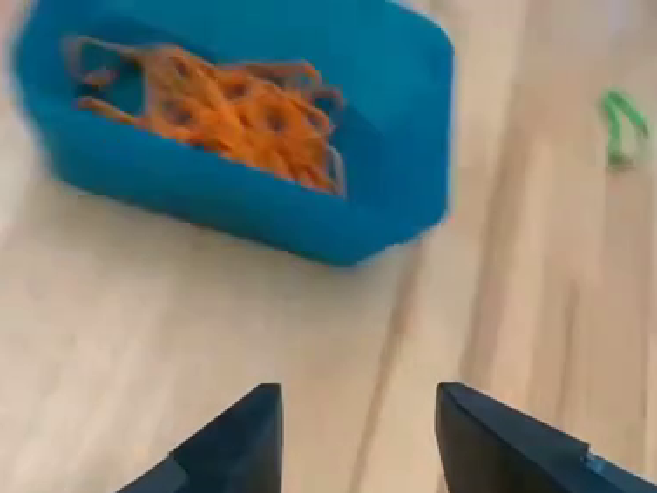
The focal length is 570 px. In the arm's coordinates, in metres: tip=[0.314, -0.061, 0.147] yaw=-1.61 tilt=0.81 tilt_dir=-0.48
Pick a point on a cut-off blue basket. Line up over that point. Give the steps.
Cut-off blue basket: at (377, 49)
Going straight down, the gripper lands at: (184, 484)
Error right in the picture ≈ 0.075 m
Error up in the picture ≈ 0.226 m
Picture right, in the arm's axes = (cos(yaw), sin(yaw)) = (cos(-1.61), sin(-1.61)) = (-0.039, -0.999)
Picture up, in the arm's axes = (-sin(yaw), cos(yaw)) = (0.999, -0.039)
Move = error right · picture right + error up · picture up = 0.075 · (-0.039, -0.999) + 0.226 · (0.999, -0.039) = (0.223, -0.084) m
New position = tip + move = (0.314, -0.061) + (0.223, -0.084) = (0.537, -0.145) m
Length of the move = √(0.223² + (-0.084)²) = 0.238 m
Lined up before moving (within 0.02 m)? 0.238 ≥ 0.02, so no
